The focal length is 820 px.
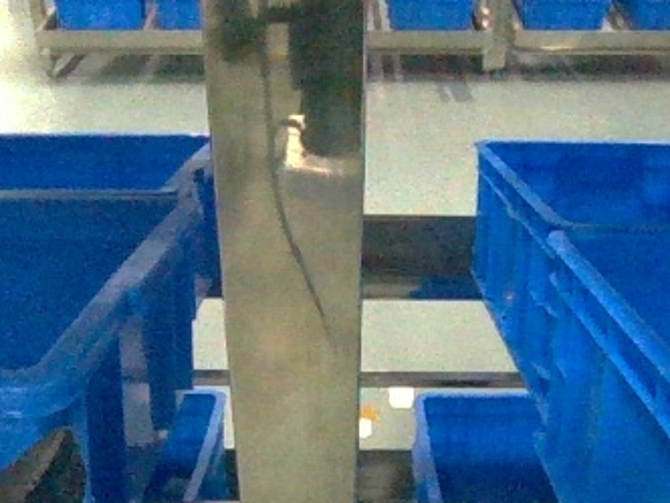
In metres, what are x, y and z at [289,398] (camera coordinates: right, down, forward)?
(-0.013, 0.043, 0.237)

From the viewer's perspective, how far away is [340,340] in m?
0.228

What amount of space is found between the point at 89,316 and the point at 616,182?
0.785 meters

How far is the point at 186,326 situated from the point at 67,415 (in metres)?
0.274

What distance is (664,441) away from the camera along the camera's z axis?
0.384 meters

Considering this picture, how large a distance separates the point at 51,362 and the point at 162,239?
21.3 centimetres

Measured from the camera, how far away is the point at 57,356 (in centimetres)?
37.1

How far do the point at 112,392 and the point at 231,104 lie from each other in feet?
0.962

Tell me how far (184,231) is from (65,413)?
24.6 centimetres

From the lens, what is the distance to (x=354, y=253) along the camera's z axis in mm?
217

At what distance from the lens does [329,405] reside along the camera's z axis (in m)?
0.238

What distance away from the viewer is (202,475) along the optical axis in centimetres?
76.3

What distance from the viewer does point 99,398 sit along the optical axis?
0.428m

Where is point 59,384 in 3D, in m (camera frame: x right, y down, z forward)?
(-0.117, 0.057, 0.349)

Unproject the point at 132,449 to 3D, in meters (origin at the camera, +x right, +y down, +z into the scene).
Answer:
(-0.127, 0.124, 0.509)

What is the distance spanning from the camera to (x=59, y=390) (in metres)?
0.348

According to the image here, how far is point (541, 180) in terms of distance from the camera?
1028 millimetres
